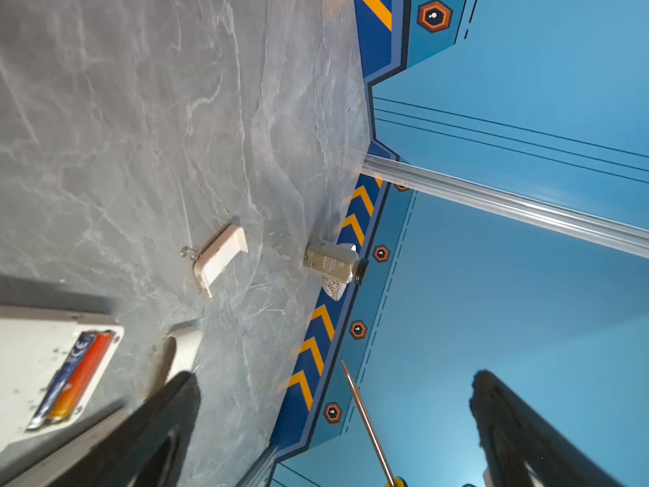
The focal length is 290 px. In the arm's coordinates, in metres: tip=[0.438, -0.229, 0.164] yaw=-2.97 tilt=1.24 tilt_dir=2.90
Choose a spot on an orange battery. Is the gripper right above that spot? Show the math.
Orange battery: pixel (74, 390)
Spot straight below the gripper: (19, 252)
Gap right in the picture ≈ -0.033 m (as if seen from straight overhead; perspective puts the point's pixel right of the landing spot)
Gap up in the picture ≈ -0.068 m
Picture right, in the arm's axes = (cos(yaw), sin(yaw)) = (cos(-2.97), sin(-2.97)) = (-0.985, -0.171)
Picture up, in the arm's axes = (-sin(yaw), cos(yaw)) = (0.171, -0.985)
Move = gap right * picture right + gap up * picture up = -0.033 * (-0.985, -0.171) + (-0.068) * (0.171, -0.985) = (0.021, 0.073) m
Target = tip + move = (0.438, -0.229) + (0.021, 0.073) = (0.459, -0.156) m
Distance to move = sqrt(0.021^2 + 0.073^2) = 0.076 m
Lined up (within 0.02 m)? 0.076 >= 0.02, so no
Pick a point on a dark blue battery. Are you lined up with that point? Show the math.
Dark blue battery: pixel (85, 339)
Spot straight below the gripper: (19, 252)
Gap right in the picture ≈ -0.013 m (as if seen from straight overhead; perspective puts the point's pixel right of the landing spot)
Gap up in the picture ≈ -0.047 m
Picture right, in the arm's axes = (cos(yaw), sin(yaw)) = (cos(-2.97), sin(-2.97)) = (-0.985, -0.171)
Picture up, in the arm's axes = (-sin(yaw), cos(yaw)) = (0.171, -0.985)
Move = gap right * picture right + gap up * picture up = -0.013 * (-0.985, -0.171) + (-0.047) * (0.171, -0.985) = (0.005, 0.049) m
Target = tip + move = (0.438, -0.229) + (0.005, 0.049) = (0.443, -0.180) m
Distance to move = sqrt(0.005^2 + 0.049^2) = 0.049 m
Lined up (within 0.02 m)? 0.049 >= 0.02, so no
